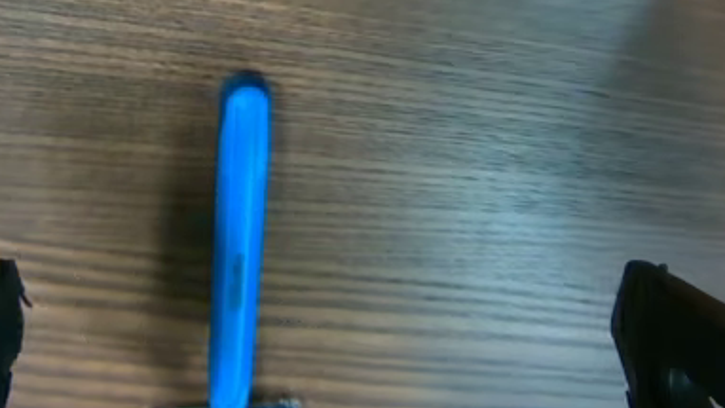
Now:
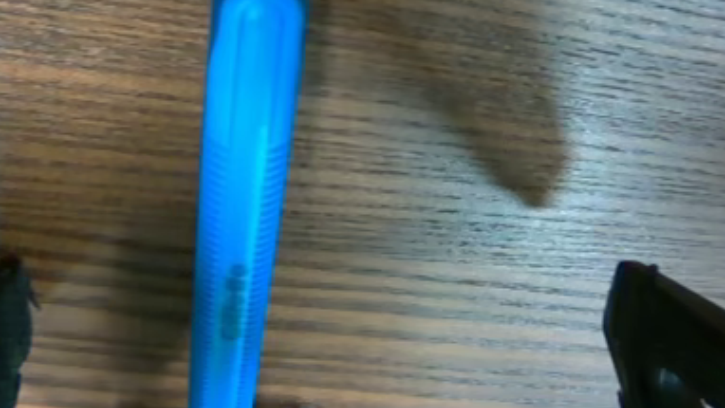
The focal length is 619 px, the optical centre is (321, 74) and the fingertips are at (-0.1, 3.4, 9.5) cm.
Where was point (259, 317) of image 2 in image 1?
[253, 306]
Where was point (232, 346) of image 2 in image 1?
[236, 331]
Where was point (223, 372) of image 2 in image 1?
[230, 360]
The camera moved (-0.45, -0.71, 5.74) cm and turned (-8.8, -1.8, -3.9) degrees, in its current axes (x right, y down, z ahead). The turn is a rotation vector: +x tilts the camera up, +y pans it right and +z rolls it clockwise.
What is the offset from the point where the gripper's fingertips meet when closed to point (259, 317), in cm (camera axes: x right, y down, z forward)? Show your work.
In image 1: (253, 306)
Lens distortion: small
Corrected for the turn = (253, 306) rotated by (8.8, 1.8, 3.9) degrees = (263, 198)
Disparity in y = 198 − 317 = -119 px
Pixels from centre = 198 − 74 = 124 px
Depth = (focal length × move down − pixels from centre × move ahead) ÷ disparity = (619 × (-0.71) − 124 × 5.74) ÷ (-119) = (-439.49 − 711.76) ÷ (-119) = -1151.25 ÷ (-119) = 9.7 cm
Right of the camera = (x − centre x) × depth ÷ focal length = (259 − 321) × 9.7 ÷ 619 = -1.0 cm
Down from the camera = (y − centre y) × depth ÷ focal length = (317 − 74) × 9.7 ÷ 619 = 3.8 cm
Offset = (right, down, depth) − fingertips = (-1.0, 3.8, 9.7) − (-0.1, 3.4, 9.5) = (-0.9, 0.4, 0.2) cm
Between the fingers? yes
